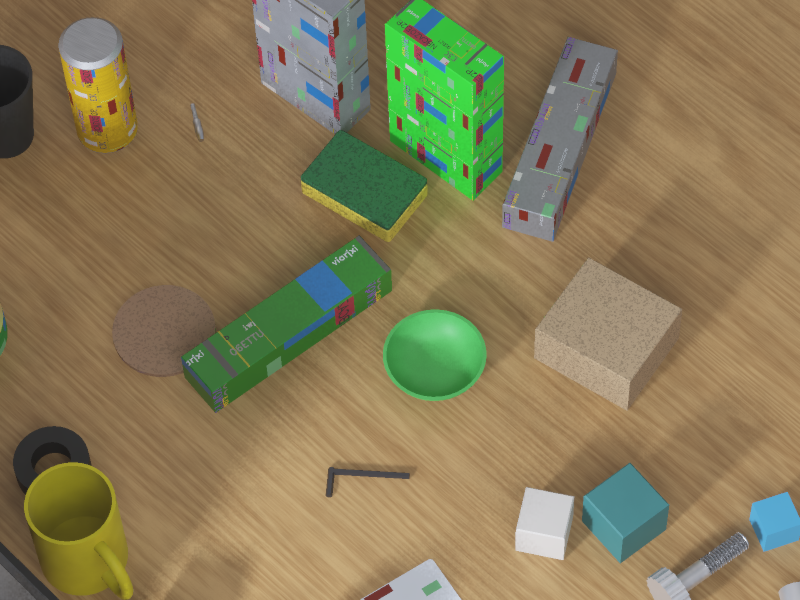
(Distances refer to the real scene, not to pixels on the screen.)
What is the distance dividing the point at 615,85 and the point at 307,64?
0.912 ft

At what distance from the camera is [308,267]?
2.45 m

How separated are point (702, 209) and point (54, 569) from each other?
631 millimetres

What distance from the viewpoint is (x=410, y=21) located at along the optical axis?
2.36 m

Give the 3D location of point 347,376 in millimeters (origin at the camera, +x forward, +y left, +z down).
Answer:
(2394, 43, 63)

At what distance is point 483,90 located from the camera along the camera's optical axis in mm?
2350

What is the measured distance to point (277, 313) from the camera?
93.80 inches

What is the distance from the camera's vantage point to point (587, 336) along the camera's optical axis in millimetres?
2350

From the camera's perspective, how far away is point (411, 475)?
2346 millimetres

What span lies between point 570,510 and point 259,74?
20.32 inches

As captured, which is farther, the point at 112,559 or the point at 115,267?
the point at 115,267

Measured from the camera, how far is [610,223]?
2462 mm

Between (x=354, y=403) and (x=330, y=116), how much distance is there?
268mm

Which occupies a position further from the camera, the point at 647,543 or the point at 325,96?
the point at 325,96

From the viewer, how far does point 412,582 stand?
229.8 centimetres

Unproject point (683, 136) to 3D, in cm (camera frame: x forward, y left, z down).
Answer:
(250.5, -24.4, -14.1)
